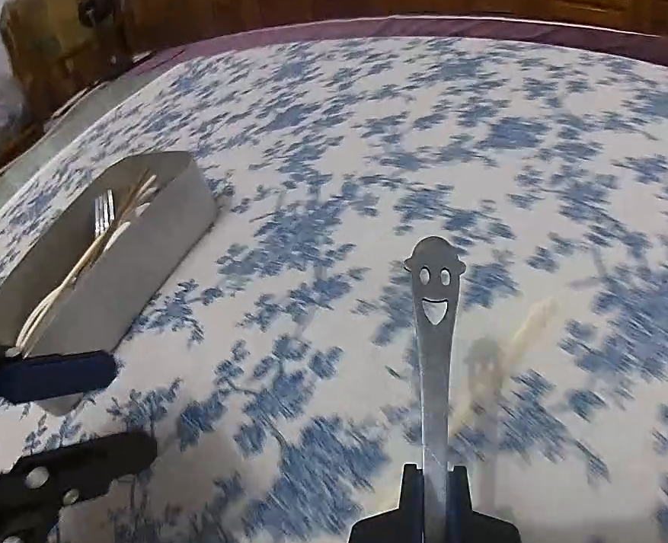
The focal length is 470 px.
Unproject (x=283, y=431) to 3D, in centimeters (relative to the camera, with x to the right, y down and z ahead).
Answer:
(-2.6, 7.5, 21.6)

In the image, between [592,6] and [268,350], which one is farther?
[592,6]

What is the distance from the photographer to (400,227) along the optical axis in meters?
0.302

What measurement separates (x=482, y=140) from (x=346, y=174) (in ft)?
0.372

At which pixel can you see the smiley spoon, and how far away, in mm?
(435, 356), 140 mm

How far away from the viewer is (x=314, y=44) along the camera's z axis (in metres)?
0.689

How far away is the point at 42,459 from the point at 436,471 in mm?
126

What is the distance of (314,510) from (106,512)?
4.82 inches

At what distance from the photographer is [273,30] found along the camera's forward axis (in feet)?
4.442

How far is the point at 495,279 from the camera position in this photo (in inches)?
9.86

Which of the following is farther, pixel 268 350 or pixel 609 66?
pixel 609 66

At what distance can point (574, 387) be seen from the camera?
191 mm

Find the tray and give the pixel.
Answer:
(163, 249)

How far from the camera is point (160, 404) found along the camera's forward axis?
249mm

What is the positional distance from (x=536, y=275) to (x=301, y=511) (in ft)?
0.576

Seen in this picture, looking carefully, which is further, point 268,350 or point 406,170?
point 406,170

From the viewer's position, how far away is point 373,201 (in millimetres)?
330

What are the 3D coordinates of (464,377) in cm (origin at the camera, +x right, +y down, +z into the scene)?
(6.1, 5.0, 21.1)

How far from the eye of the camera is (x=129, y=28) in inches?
69.11
